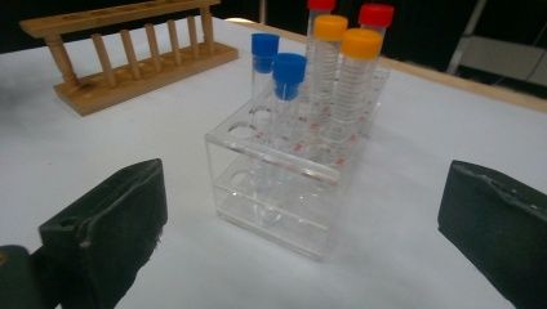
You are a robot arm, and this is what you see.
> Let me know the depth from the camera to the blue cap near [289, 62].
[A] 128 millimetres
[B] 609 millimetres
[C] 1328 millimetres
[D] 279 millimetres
A
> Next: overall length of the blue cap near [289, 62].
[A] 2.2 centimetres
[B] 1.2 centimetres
A
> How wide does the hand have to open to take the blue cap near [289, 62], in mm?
14 millimetres
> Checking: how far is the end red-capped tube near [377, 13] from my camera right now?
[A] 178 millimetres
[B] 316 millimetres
A
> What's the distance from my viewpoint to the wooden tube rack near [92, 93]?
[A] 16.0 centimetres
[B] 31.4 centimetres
B
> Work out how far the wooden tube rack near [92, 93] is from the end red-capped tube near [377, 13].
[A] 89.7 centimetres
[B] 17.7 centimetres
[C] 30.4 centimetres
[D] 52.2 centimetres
C
